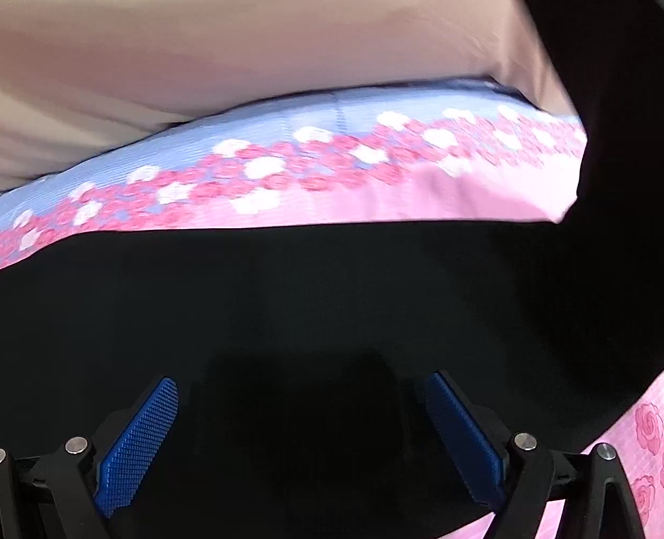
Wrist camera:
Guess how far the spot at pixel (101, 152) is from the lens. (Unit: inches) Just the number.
13.7
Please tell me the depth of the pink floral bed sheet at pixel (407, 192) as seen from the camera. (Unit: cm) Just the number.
26.5
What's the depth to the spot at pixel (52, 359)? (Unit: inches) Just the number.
5.6
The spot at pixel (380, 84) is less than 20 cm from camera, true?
no
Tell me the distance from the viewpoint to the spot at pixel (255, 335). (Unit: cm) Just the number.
15.6
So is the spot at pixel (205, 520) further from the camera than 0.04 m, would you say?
yes
